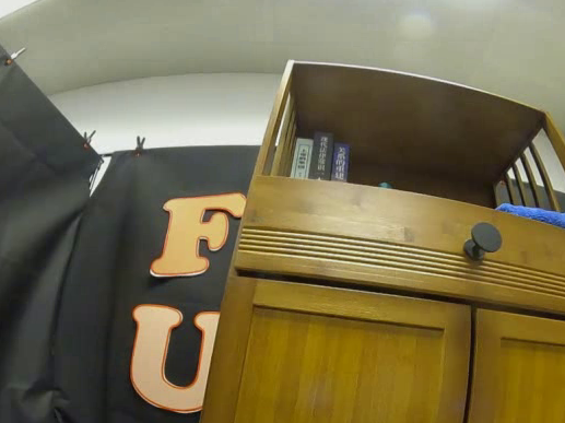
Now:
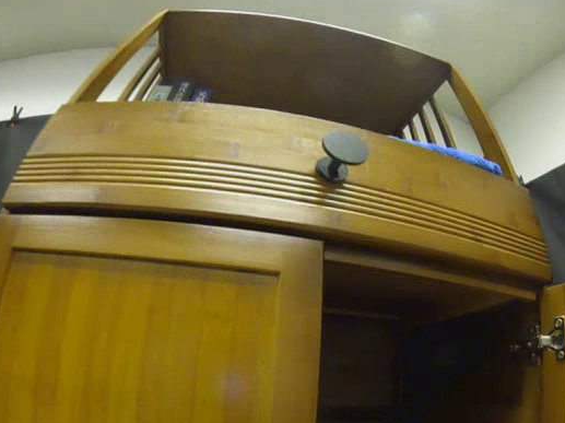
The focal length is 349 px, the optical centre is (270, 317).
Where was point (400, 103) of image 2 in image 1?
[505, 149]
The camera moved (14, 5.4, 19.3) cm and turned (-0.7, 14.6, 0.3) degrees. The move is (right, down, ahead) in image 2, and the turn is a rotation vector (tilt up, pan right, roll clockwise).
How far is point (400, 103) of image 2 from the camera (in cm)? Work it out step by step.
Same point in image 1: (505, 149)
Lens distortion: too large to triangulate
Estimated depth: about 62.2 cm
